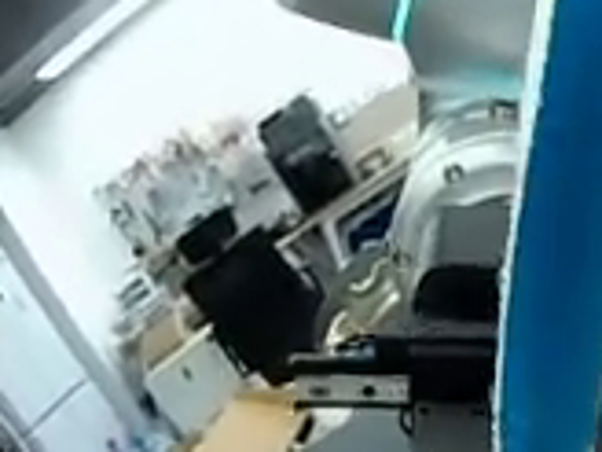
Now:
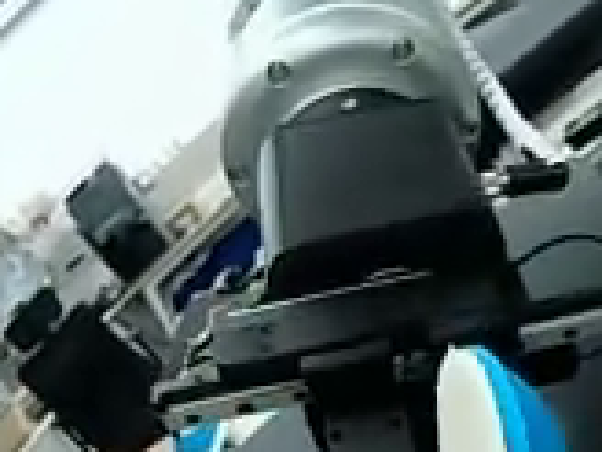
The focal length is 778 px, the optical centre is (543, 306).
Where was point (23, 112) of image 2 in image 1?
[227, 35]
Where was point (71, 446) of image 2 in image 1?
[223, 360]
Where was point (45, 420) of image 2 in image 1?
[202, 331]
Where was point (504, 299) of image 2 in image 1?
moved
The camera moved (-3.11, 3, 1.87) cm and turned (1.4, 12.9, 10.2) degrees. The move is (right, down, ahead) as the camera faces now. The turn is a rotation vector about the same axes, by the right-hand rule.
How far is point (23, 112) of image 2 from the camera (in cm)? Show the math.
Match in image 1: (227, 35)
Lens distortion: too large to triangulate
Depth ≈ 371.6 cm
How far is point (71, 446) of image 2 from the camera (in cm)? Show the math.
Match in image 1: (223, 360)
Lens distortion: too large to triangulate
Depth ≈ 316.2 cm
